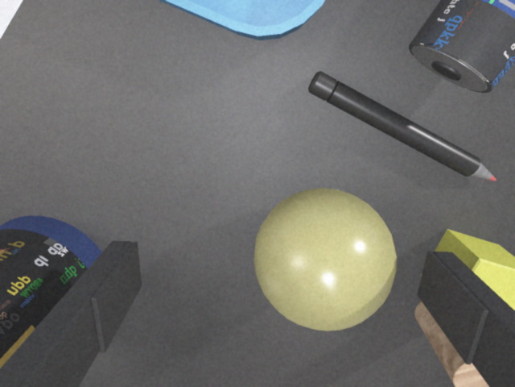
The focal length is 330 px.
(1) The gripper tips — how far from the pen? Report lengths in centimetres. Answer in JSON.
Solution: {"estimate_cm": 7.5}
(2) Is the ball to the gripper's left or to its right? Answer in JSON.
Solution: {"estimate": "right"}
(3) the move, not forward, that aims the claw at the spot at pixel 312,137? Report lengths in centimetres. Answer in JSON. Positive means left and down.
Solution: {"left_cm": -1.6, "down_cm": -3.9}
(4) do i go right to grab the spot at pixel 304,164? Answer in JSON.
Solution: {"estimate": true}
(5) How big is the sideways gap from the hand to the spot at pixel 10,118, and which way? Report lengths in centimetres. Answer in JSON. Use signs: + is left.
Solution: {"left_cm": 12.1}
(6) In the wrist image, what vertical offset does the ball have from the end effector's pointing axis? Report lengths in centimetres. Answer in JSON. Count down as positive.
Solution: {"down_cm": -0.8}
(7) The spot at pixel 304,164: how far in front of the fingers, along the direction the hand points? Report lengths in centimetres. Answer in JSON.
Solution: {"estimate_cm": 4.6}
(8) Find the distance between the ball and the camera. Report lengths in centimetres. Answer in JSON.
Solution: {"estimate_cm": 10.9}
